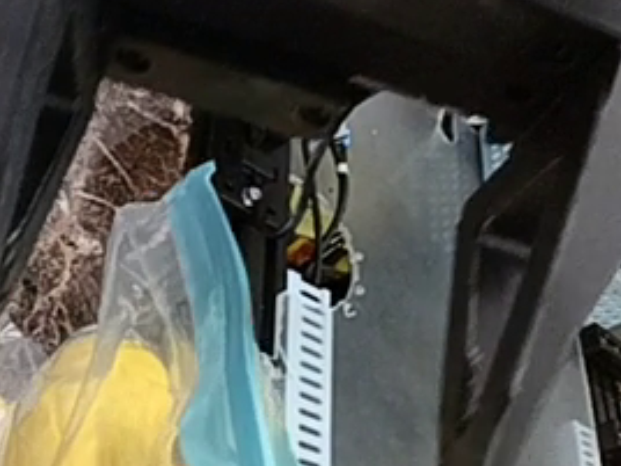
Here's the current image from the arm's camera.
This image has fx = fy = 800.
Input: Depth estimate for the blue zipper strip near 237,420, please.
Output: roughly 113 mm
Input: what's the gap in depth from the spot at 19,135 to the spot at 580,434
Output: roughly 614 mm
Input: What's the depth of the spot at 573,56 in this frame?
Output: roughly 127 mm
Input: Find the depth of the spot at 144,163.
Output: roughly 480 mm
